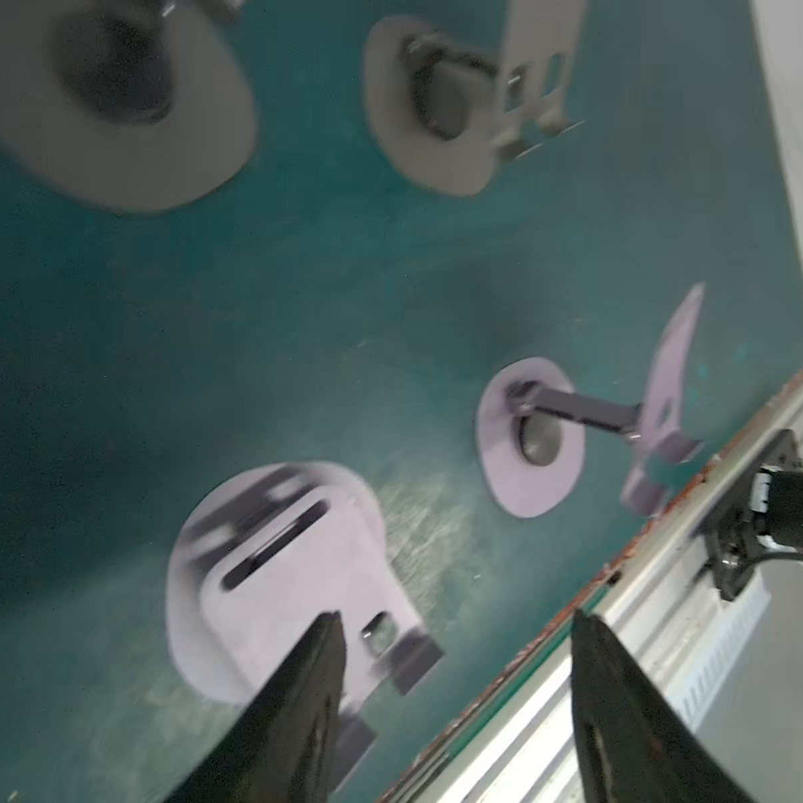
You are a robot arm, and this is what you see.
The folded phone stand at (286, 555), left or right of the fingertips, and how much?

Just about 63 millimeters to the left.

